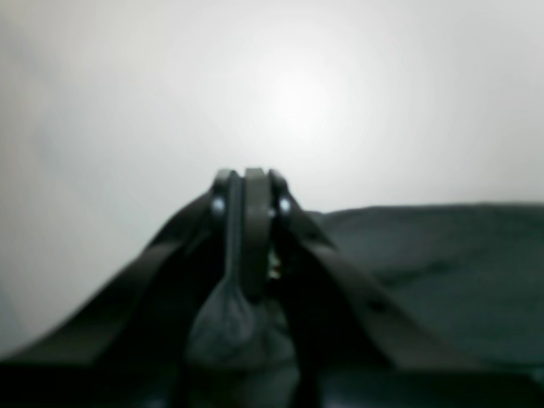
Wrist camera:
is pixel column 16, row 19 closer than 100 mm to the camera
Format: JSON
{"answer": false}

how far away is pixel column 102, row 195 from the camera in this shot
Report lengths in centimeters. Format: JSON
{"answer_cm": 21.1}

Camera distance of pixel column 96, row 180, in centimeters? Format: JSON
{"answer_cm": 21.2}

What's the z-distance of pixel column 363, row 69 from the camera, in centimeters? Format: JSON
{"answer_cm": 22.1}

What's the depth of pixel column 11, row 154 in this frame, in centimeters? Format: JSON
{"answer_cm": 21.2}

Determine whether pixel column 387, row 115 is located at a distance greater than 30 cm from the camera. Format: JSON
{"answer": false}

